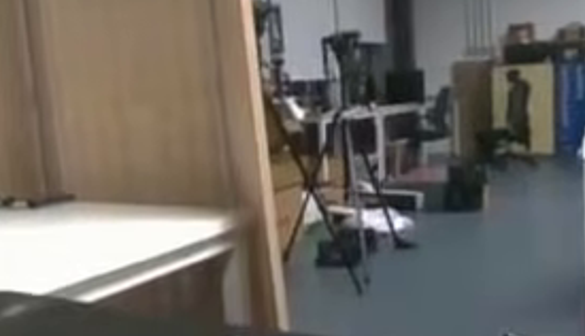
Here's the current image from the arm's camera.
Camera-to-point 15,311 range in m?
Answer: Roughly 0.83 meters
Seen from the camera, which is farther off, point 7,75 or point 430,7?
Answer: Point 430,7
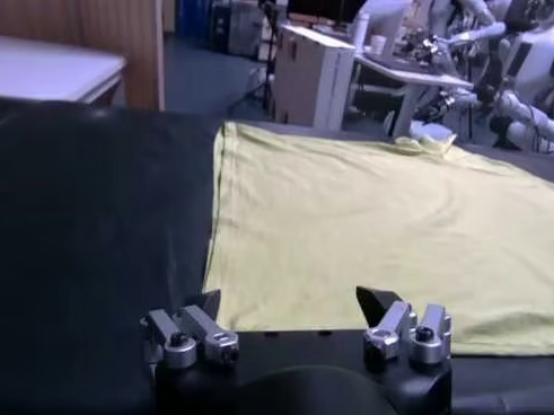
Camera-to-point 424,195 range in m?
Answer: Roughly 0.52 meters
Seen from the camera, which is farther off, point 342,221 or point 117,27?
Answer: Point 117,27
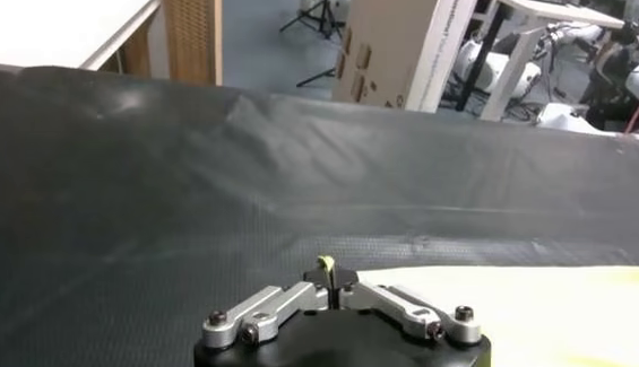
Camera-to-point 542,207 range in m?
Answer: Roughly 0.32 meters
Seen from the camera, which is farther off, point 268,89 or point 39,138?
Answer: Point 268,89
